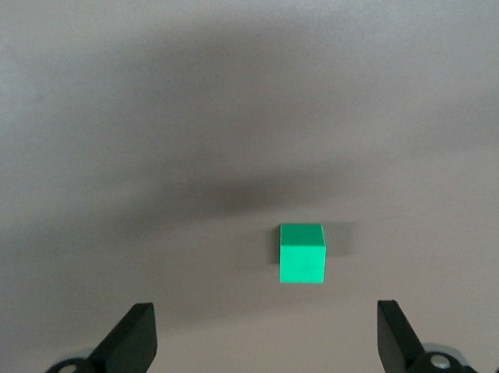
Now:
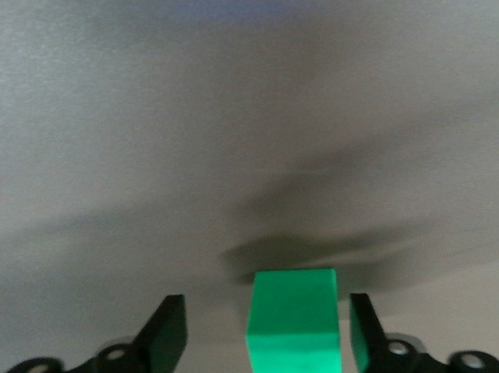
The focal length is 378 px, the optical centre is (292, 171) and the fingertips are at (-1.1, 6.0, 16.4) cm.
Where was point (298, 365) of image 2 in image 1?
[303, 266]
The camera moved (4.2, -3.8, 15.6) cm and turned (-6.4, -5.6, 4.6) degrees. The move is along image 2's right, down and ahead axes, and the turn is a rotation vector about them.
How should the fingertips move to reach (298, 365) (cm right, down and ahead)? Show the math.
Same point in image 1: (303, 266)
Lens distortion: small
With the camera's turn undone = (303, 266) rotated by (6.4, 5.6, -4.6) degrees = (345, 220)
Shift in y = 220 - 365 = -145 px
Pixels from centre = 220 - 171 = 49 px
Depth = (focal length × move down - pixels from centre × move ahead) / shift = (378 × (-3.8) - 49 × 15.6) / (-145) = (-1436.4 - 764.4) / (-145) = -2200.8 / (-145) = 15.2 cm
Right of the camera = (x - centre x) × depth / focal length = (298 - 292) × 15.2 / 378 = 0.2 cm
Down from the camera = (y - centre y) × depth / focal length = (365 - 171) × 15.2 / 378 = 7.8 cm
From the fingertips = (right, down, depth) - fingertips = (0.2, 7.8, 15.2) - (-1.1, 6.0, 16.4) = (1.3, 1.8, -1.2) cm
Would closing now pinch that exact spot? maybe
